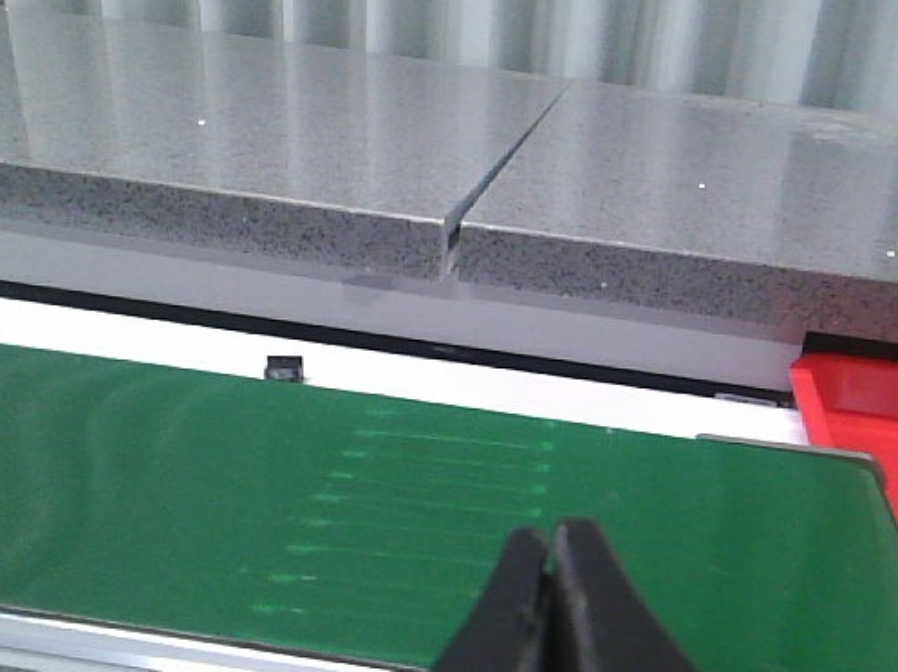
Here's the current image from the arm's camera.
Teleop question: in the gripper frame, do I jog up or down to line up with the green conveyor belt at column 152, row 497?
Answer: down
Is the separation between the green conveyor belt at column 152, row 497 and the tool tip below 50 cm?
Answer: yes
